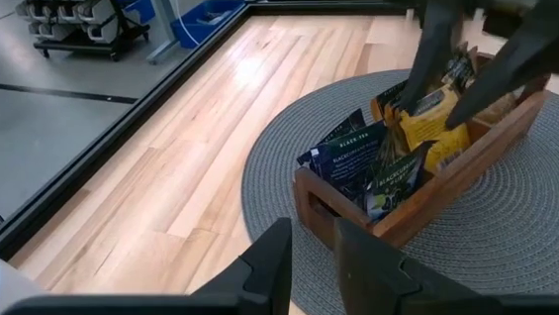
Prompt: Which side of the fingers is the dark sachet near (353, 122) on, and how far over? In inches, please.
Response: Maybe 1.7 in to the right.

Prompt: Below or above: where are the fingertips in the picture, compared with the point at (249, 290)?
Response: The fingertips appear above the point at (249, 290) in the picture.

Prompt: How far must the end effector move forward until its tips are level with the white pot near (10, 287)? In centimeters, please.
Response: That'd be 6.4 cm.

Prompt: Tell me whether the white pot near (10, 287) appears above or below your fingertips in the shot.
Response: The white pot near (10, 287) appears below the fingertips in the shot.

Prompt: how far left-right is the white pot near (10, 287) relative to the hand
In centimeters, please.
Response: Approximately 18.0 cm to the left.

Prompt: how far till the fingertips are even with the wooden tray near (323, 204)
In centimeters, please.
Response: Estimated 11.3 cm.

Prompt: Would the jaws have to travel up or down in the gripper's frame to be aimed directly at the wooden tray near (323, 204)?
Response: Move down.

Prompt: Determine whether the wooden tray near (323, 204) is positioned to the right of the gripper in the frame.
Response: yes

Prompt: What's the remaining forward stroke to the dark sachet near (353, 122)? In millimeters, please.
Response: About 150 mm along the axis.

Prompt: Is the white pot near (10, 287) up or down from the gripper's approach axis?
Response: It's down.

